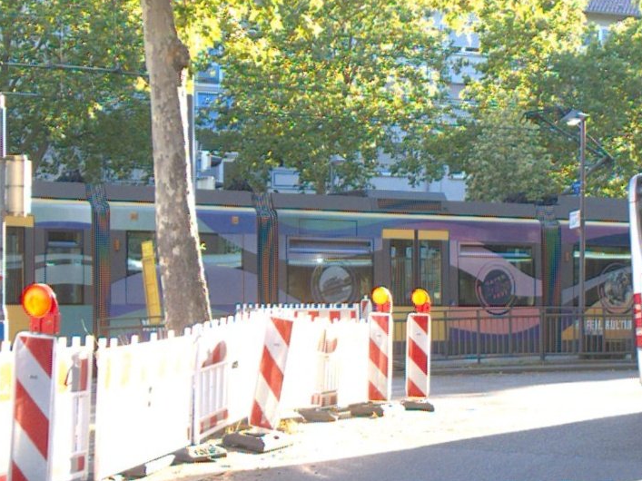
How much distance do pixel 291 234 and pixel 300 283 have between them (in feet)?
2.96

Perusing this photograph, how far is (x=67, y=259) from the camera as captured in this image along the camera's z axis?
83.4 feet

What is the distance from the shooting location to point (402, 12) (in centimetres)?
4877

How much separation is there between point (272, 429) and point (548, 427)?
13.5 feet

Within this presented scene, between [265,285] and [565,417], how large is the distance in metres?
10.7

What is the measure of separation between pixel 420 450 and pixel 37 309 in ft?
40.2

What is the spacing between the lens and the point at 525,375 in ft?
84.0

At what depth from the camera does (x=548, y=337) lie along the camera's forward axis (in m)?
30.4

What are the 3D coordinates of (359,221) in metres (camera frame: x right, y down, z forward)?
(0.75, -0.33, 28.44)

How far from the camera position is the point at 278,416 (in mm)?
13835

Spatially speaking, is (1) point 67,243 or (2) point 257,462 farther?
(1) point 67,243

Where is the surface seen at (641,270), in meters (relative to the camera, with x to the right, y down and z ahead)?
(4.03, 0.36, 18.39)

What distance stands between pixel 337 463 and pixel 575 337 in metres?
18.5

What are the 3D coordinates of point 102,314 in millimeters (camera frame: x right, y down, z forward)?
(-3843, 1249, 25776)

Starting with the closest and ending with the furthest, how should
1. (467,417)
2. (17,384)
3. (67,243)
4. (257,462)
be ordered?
1. (17,384)
2. (257,462)
3. (467,417)
4. (67,243)

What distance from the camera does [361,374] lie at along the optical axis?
18432mm

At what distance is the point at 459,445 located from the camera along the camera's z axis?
578 inches

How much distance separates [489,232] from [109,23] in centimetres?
1880

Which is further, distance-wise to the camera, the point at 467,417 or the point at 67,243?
the point at 67,243

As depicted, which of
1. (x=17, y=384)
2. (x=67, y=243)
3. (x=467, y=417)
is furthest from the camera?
(x=67, y=243)

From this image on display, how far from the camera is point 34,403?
30.4 ft

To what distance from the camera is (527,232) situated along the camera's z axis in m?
30.3
